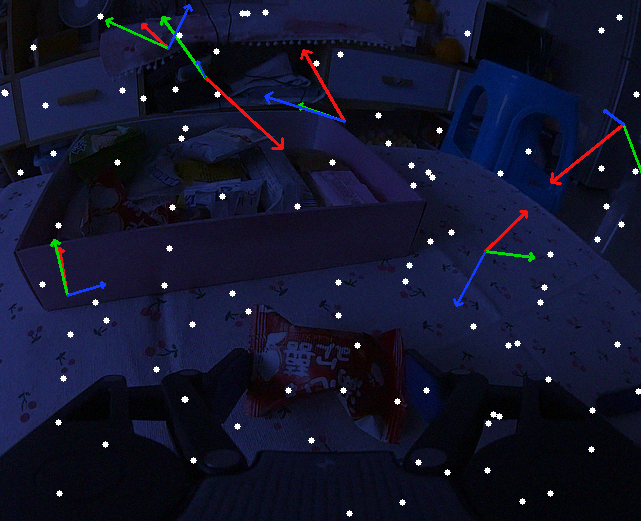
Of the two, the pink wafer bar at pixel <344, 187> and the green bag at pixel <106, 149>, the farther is the pink wafer bar.
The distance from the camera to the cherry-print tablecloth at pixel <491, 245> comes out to 27 centimeters.
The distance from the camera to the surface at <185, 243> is 17 centimeters.
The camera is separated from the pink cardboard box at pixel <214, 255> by 18 centimeters.
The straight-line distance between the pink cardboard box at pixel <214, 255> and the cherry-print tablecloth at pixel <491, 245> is 22 centimeters.
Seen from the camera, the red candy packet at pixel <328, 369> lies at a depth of 13 centimeters.
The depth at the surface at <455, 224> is 29 centimeters.
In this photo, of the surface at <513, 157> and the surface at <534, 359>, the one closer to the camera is the surface at <534, 359>.
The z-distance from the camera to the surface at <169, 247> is 17 centimeters.
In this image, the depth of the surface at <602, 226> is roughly 125 centimeters.
